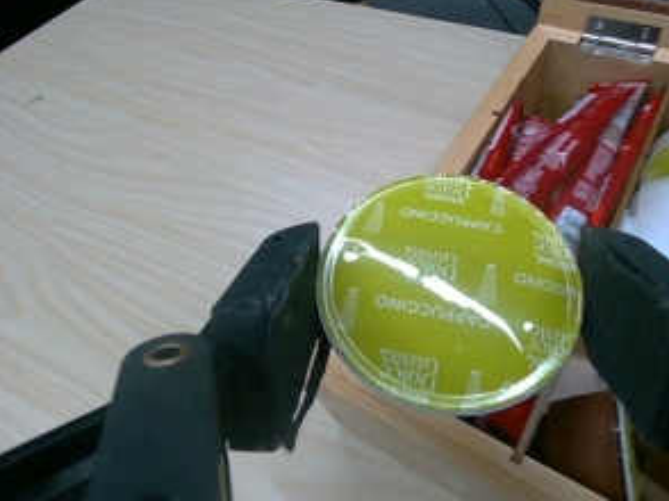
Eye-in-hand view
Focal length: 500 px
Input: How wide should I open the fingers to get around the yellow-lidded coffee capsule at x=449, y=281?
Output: 1.9 in
